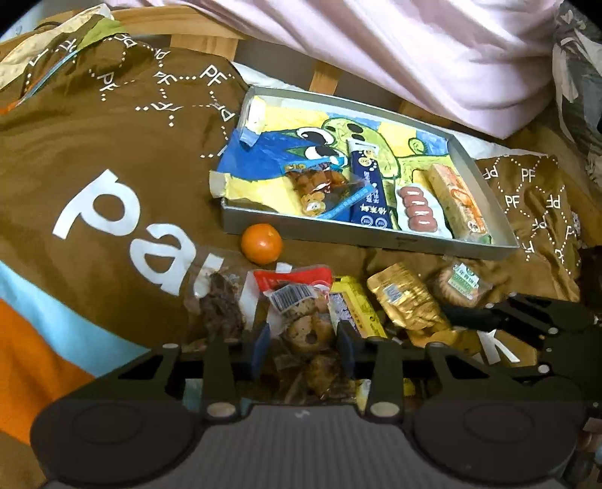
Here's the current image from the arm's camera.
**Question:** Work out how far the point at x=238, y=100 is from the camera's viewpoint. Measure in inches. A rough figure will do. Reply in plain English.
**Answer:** In this image, the depth of the point at x=238, y=100 is roughly 13 inches.

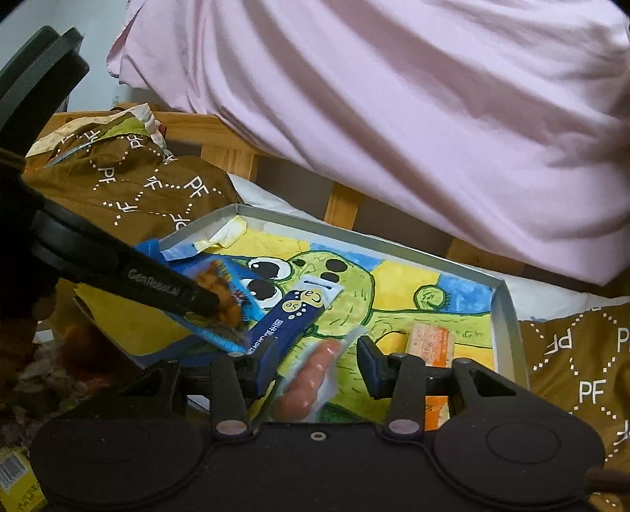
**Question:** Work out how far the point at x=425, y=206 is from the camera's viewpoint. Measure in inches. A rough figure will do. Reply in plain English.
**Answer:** In this image, the depth of the point at x=425, y=206 is roughly 14 inches.

